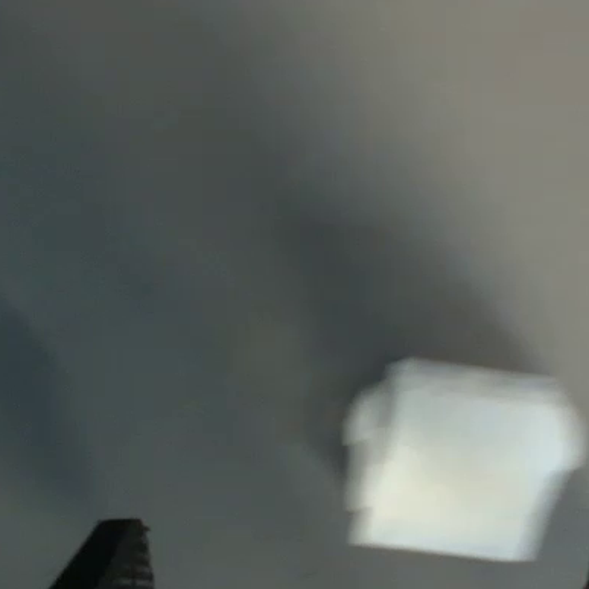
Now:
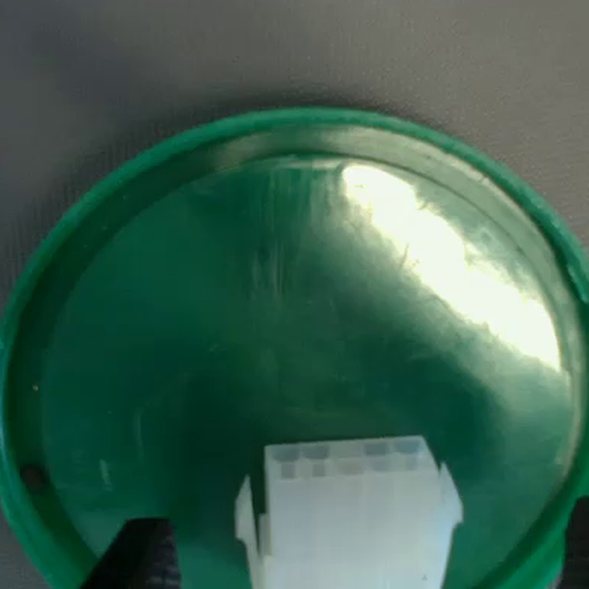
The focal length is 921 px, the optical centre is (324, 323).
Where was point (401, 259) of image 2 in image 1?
out of view
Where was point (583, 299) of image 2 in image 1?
out of view
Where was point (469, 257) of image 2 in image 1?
out of view
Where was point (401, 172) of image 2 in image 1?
out of view
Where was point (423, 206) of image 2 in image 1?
out of view
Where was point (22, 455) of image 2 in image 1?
out of view
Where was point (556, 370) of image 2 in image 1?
out of view
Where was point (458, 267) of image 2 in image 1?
out of view
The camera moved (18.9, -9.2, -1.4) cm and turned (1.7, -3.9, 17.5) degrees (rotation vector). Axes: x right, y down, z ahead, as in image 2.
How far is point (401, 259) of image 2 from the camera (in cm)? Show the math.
Same point in image 1: out of view, so can't triangulate
Depth ≈ 12.5 cm
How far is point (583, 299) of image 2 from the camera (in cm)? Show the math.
Same point in image 1: out of view, so can't triangulate
Depth ≈ 12.7 cm
